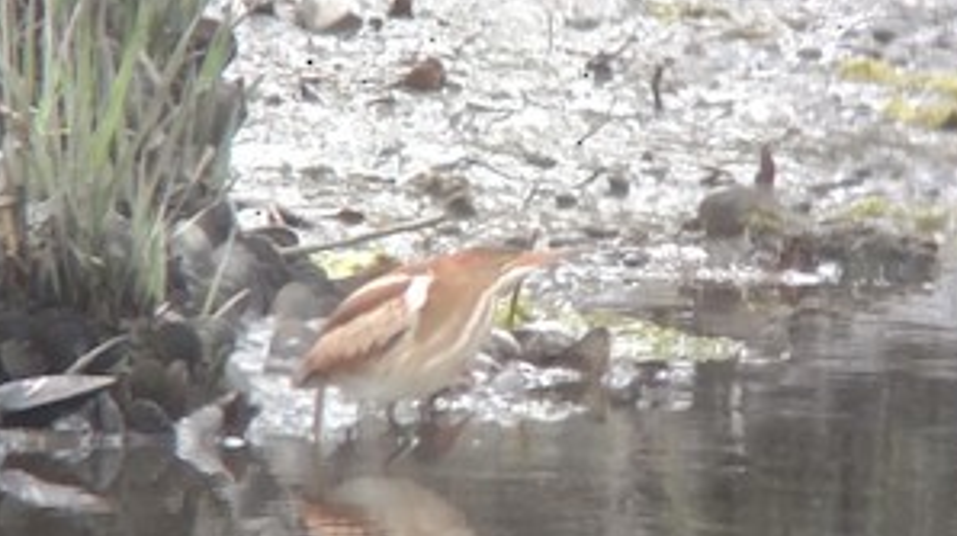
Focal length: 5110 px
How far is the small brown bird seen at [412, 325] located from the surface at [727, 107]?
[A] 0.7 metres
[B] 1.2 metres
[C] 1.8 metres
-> [B] 1.2 metres
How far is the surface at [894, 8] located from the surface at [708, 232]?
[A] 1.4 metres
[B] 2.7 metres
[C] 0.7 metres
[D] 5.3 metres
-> [C] 0.7 metres
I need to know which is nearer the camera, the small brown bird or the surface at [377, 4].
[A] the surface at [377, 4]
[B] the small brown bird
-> [B] the small brown bird
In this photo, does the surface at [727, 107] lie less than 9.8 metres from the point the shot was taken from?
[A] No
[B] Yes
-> [B] Yes
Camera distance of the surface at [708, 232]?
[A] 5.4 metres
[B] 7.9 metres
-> [A] 5.4 metres
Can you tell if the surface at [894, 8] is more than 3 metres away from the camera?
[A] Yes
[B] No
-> [A] Yes
